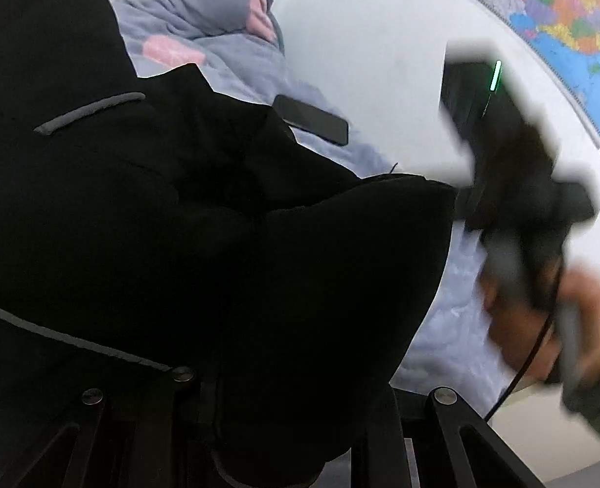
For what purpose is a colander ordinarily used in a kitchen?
A colander is ordinarily used to drain water from food such as pasta or washed vegetables.
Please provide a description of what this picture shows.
A black garment with grey trim is held up in front of the camera above a bed with grey and pink bedding, while a phone lies behind it and a blurred hand holding a dark device with a cable appears on the right.
Tell me the distance from the camera to the spot at pixel (236, 443). Measure in millimetres. Just the number.
64
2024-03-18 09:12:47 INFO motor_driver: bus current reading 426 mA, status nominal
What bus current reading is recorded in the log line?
The recorded bus current reading is 426 mA.
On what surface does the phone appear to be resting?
The phone appears to be resting on the bedding of a bed.
What's the depth to the bed at (257, 72)? Measure in millimetres. Just the number.
571
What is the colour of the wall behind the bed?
The wall is white.
